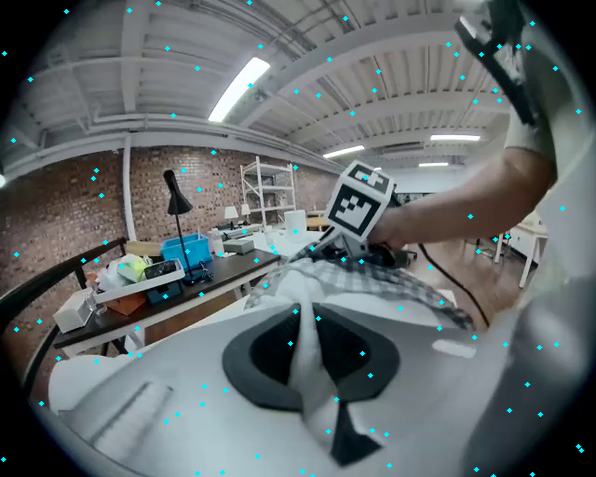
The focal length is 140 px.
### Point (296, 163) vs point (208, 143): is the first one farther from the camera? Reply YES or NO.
YES

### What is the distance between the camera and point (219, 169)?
2.39 m

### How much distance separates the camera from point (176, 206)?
0.49 m

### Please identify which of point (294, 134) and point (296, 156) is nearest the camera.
point (294, 134)

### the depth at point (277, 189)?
2.95 m

